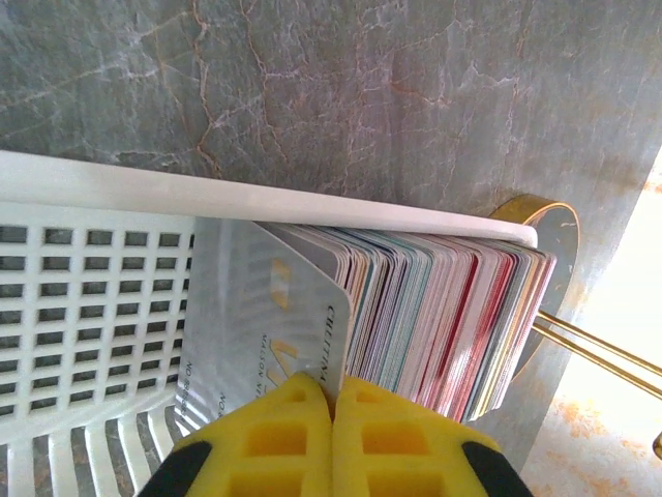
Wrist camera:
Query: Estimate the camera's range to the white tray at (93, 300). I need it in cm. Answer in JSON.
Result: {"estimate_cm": 11.4}
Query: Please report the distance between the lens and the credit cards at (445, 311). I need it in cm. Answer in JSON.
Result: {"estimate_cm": 13.5}
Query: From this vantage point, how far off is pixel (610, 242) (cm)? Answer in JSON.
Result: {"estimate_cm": 43.0}
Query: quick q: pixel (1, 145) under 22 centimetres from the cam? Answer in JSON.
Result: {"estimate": true}
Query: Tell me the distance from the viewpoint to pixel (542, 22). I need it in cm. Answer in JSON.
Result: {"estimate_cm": 20.7}
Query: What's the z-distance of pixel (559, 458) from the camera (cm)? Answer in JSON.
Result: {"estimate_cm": 52.4}
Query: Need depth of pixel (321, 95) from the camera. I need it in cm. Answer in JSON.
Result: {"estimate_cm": 14.1}
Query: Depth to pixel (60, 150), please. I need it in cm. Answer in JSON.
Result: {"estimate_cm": 10.0}
